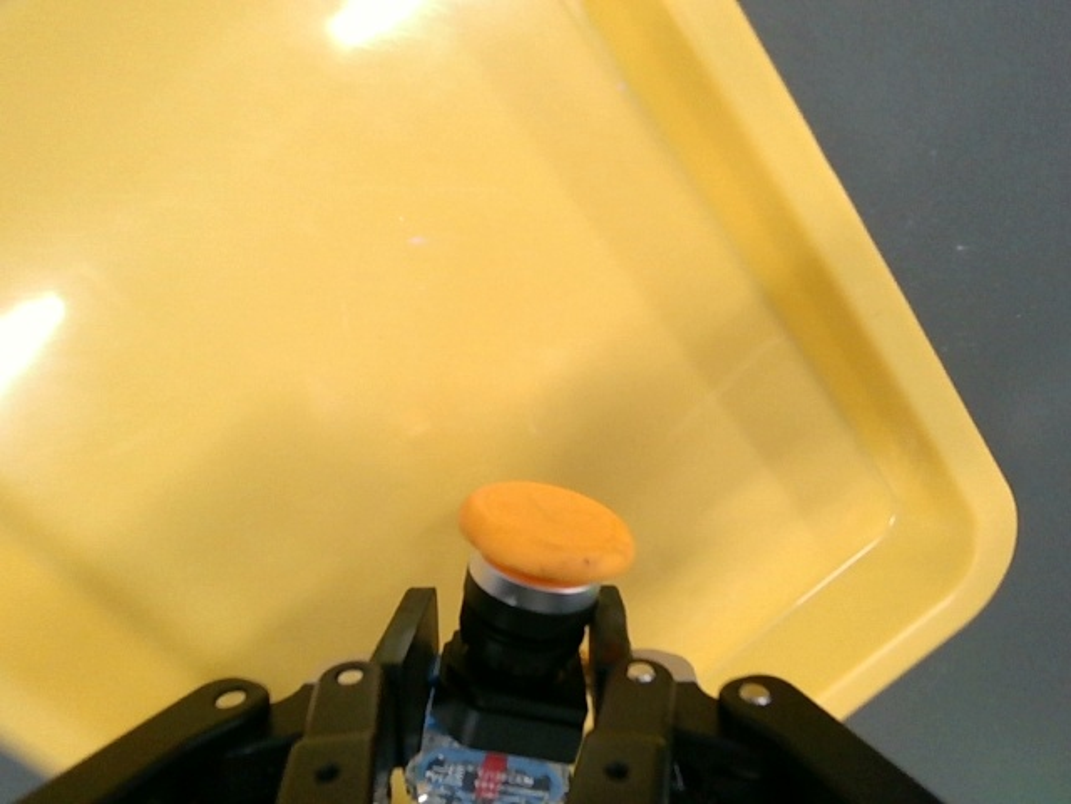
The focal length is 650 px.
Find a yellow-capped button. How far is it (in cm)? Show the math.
Position in the image: (548, 535)
Opposite edges: (459, 513), (634, 557)
Size in the image = √((634 − 459)² + (557 − 513)²) = 180 px
Real size ≈ 4.0 cm
Depth = focal length × real size / size in the image = 650 × 4.0 / 180 = 14.4 cm
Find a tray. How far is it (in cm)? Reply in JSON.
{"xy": [419, 252], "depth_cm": 18.2}
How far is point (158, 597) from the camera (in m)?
0.19
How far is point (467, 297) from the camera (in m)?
0.19
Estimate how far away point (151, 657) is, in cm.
19.4
